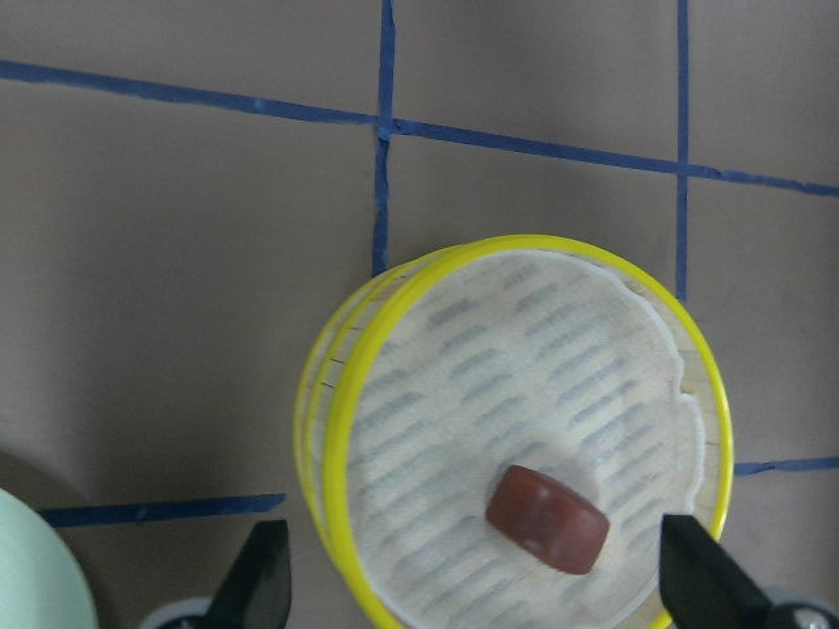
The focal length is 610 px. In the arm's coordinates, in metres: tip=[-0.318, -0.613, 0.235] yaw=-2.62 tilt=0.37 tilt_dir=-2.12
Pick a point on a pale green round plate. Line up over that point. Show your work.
Pale green round plate: at (45, 595)
Spot straight below the gripper: (354, 453)
Offset right in the image: about -0.154 m
Offset up in the image: about -0.079 m
Image right, in the arm's axes = (cos(yaw), sin(yaw)) = (cos(-2.62), sin(-2.62)) = (-0.867, -0.498)
Image up, in the arm's axes = (-sin(yaw), cos(yaw)) = (0.498, -0.867)
Move = offset right * image right + offset up * image up = -0.154 * (-0.867, -0.498) + (-0.079) * (0.498, -0.867) = (0.094, 0.145) m
Goal = tip + move = (-0.318, -0.613) + (0.094, 0.145) = (-0.224, -0.468) m
Distance to move = sqrt(0.094^2 + 0.145^2) = 0.173 m
Lined up already (within 0.02 m)? 0.173 >= 0.02, so no
